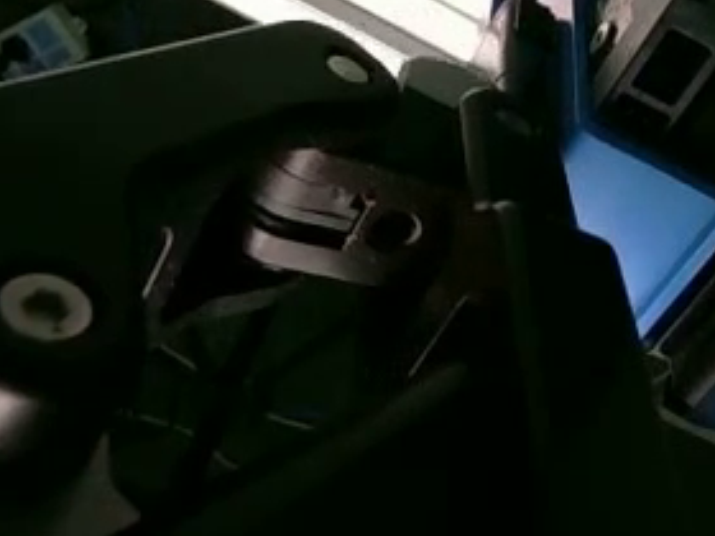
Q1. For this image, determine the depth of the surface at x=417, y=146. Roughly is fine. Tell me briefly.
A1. It's about 0.11 meters away.

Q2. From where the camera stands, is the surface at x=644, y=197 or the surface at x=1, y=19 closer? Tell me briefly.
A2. The surface at x=644, y=197 is closer.

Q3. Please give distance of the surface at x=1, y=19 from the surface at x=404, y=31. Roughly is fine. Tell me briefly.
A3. Looks like 1.10 meters.

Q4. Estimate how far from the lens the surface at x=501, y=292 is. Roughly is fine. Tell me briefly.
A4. Maybe 0.09 meters.

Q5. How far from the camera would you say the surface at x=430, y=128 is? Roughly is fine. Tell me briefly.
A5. Estimated at 0.12 meters.

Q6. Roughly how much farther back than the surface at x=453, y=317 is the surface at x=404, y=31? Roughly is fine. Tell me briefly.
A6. By about 0.23 meters.

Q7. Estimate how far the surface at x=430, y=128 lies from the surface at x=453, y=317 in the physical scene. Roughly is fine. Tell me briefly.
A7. My estimate is 0.03 meters.

